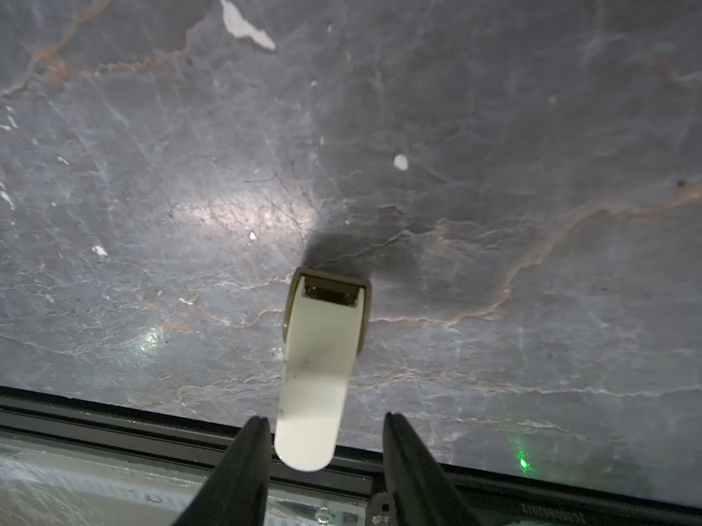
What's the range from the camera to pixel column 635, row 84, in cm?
7.9 cm
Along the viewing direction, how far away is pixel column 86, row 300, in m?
0.132 m
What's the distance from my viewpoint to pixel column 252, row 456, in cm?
7.7 cm
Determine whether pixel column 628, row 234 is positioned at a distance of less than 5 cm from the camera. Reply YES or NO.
NO
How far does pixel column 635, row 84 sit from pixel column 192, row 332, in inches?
6.8 in
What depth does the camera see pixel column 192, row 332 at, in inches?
5.4 in
